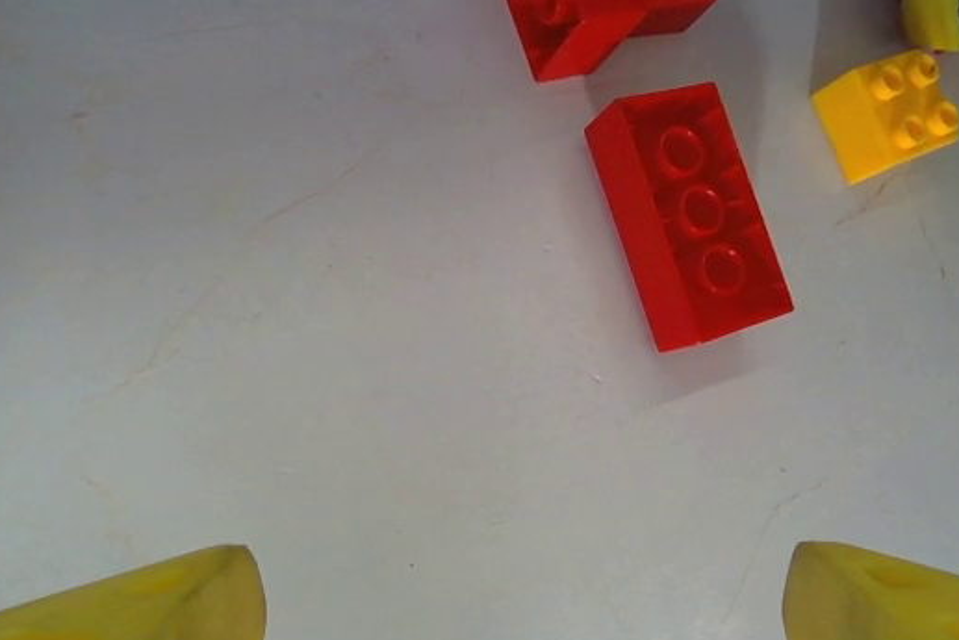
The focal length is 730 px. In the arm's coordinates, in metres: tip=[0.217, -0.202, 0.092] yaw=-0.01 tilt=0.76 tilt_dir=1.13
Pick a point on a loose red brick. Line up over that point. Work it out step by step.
Loose red brick: pixel (689, 214)
Going straight down, the gripper lands at: (396, 539)
Error right in the image ≈ 0.067 m
Error up in the image ≈ 0.077 m
Image right, in the arm's axes = (cos(yaw), sin(yaw)) = (cos(-0.01), sin(-0.01)) = (1.000, -0.010)
Image up, in the arm's axes = (-sin(yaw), cos(yaw)) = (0.010, 1.000)
Move = error right × image right + error up × image up = 0.067 × (1.000, -0.010) + 0.077 × (0.010, 1.000) = (0.068, 0.076) m
Goal = tip + move = (0.217, -0.202) + (0.068, 0.076) = (0.285, -0.126) m
Length of the move = √(0.068² + 0.076²) = 0.102 m
Lined up already (within 0.02 m)? 0.102 ≥ 0.02, so no
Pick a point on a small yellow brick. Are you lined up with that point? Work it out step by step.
Small yellow brick: pixel (885, 114)
Going straight down, the gripper lands at: (396, 539)
Error right in the image ≈ 0.138 m
Error up in the image ≈ 0.116 m
Image right, in the arm's axes = (cos(yaw), sin(yaw)) = (cos(-0.01), sin(-0.01)) = (1.000, -0.010)
Image up, in the arm's axes = (-sin(yaw), cos(yaw)) = (0.010, 1.000)
Move = error right × image right + error up × image up = 0.138 × (1.000, -0.010) + 0.116 × (0.010, 1.000) = (0.139, 0.115) m
Goal = tip + move = (0.217, -0.202) + (0.139, 0.115) = (0.356, -0.087) m
Length of the move = √(0.139² + 0.115²) = 0.180 m
Lined up (within 0.02 m)? 0.180 ≥ 0.02, so no
